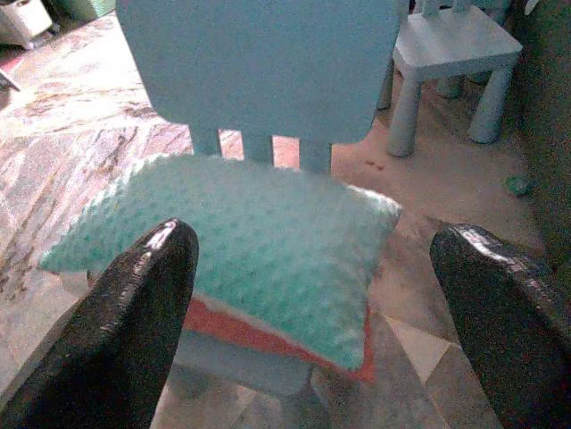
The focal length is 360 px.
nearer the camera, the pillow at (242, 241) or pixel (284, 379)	the pillow at (242, 241)
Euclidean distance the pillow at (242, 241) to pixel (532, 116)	89.2 cm
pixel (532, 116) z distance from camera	91.4 cm
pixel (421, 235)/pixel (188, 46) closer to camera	pixel (188, 46)
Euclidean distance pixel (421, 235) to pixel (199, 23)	76.1 cm
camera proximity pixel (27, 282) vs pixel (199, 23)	pixel (199, 23)
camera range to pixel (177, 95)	55.2 cm
